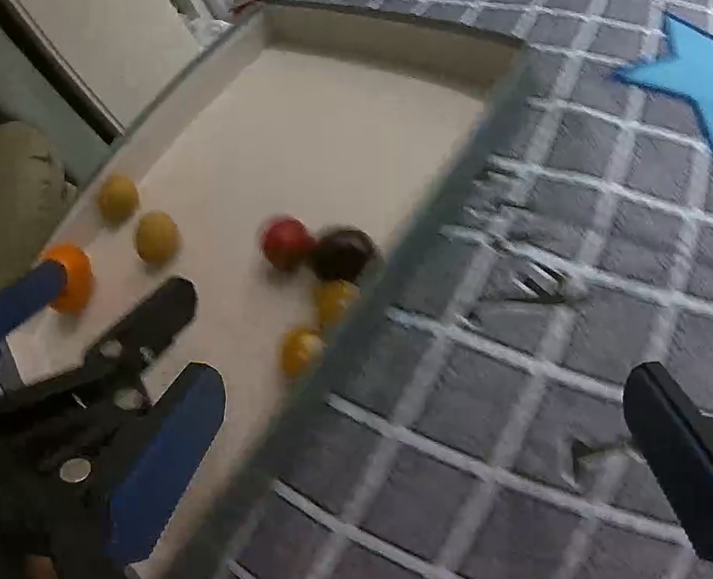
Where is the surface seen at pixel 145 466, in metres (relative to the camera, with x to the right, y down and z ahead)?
(-0.040, 0.034, 0.079)

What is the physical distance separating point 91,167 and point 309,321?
36.64 inches

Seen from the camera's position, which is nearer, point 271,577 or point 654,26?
point 271,577

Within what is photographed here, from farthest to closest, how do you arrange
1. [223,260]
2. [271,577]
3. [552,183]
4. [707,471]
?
[223,260]
[552,183]
[271,577]
[707,471]

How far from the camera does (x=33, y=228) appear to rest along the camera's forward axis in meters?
0.542

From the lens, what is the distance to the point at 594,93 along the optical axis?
0.673 ft

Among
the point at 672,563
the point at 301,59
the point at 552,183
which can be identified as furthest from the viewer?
the point at 301,59

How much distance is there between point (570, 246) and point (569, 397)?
62mm

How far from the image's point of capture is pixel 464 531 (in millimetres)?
150

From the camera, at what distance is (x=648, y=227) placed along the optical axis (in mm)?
169

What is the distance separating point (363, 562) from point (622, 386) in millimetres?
115

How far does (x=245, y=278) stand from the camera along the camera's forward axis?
0.740ft

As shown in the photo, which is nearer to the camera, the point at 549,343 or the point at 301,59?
the point at 549,343

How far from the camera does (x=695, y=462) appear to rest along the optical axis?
69 millimetres

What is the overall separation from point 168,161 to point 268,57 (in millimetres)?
101

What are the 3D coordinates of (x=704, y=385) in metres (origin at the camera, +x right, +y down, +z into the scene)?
(0.125, 0.040, 0.137)

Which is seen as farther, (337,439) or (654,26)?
(654,26)

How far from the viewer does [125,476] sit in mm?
73

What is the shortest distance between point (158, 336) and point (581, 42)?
25.8cm

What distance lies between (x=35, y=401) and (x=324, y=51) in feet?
0.874

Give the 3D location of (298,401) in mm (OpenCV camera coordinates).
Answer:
(-21, 39, 160)

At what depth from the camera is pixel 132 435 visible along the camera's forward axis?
0.278ft

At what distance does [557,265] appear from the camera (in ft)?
0.581
